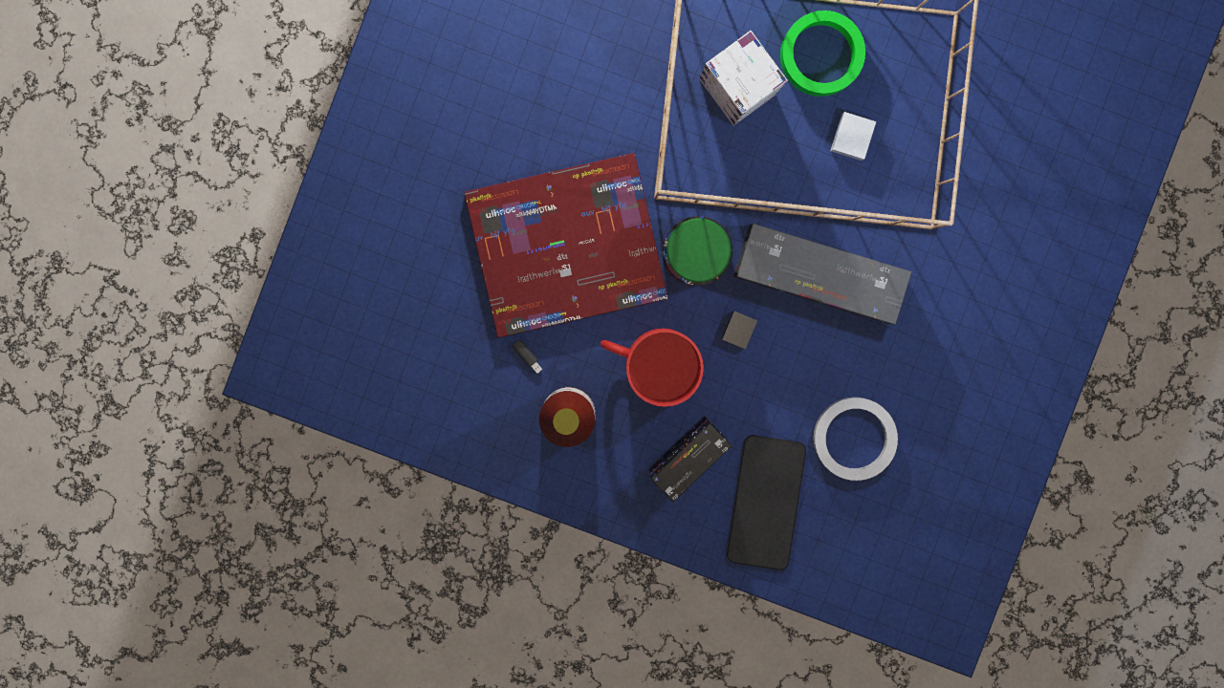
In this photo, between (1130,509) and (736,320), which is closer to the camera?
(736,320)

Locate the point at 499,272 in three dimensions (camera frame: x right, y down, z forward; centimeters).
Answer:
(-13.8, -8.8, 292.5)

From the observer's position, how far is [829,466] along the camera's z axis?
2.929m

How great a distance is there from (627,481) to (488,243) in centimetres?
34.2

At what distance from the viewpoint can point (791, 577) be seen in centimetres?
295.6

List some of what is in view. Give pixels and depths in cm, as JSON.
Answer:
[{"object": "box", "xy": [688, 459], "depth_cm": 278.3}]

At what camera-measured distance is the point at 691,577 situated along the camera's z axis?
11.689 feet

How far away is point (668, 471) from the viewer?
2783mm

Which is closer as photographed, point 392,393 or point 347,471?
point 392,393

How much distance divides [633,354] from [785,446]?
22.1cm

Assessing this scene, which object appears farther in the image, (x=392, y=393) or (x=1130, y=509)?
(x=1130, y=509)

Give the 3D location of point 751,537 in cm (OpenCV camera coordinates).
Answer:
(17.2, 24.0, 294.7)

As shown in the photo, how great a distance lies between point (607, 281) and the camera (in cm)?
292.6

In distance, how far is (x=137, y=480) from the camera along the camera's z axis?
11.676 ft

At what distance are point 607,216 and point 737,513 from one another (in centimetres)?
40.2

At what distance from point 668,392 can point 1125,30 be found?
2.368 feet

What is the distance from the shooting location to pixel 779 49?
115.82 inches

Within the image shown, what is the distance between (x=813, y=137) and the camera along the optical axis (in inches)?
115.91
